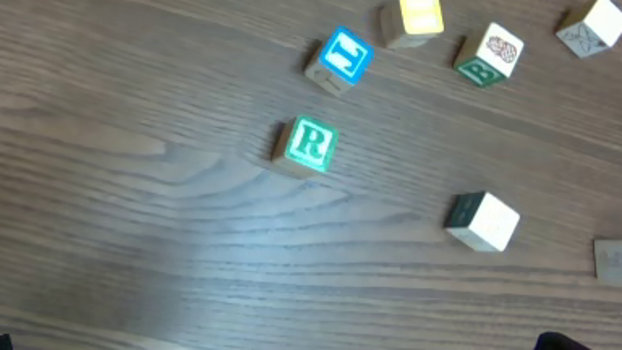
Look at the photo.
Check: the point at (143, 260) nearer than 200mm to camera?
No

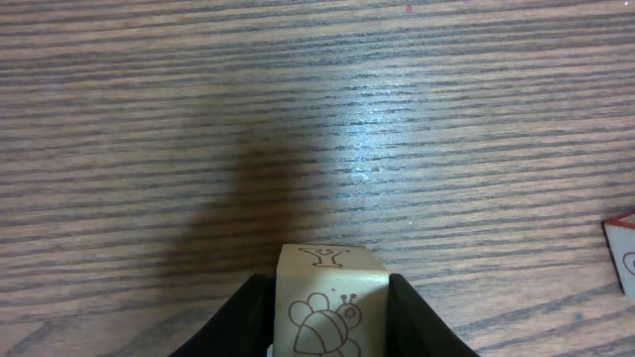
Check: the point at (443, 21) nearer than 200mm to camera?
Yes

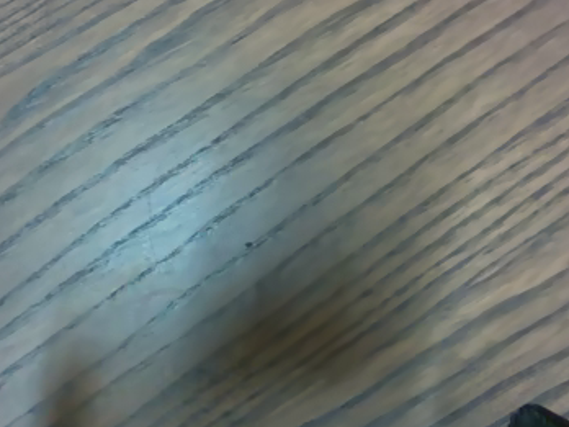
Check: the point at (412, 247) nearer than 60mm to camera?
No

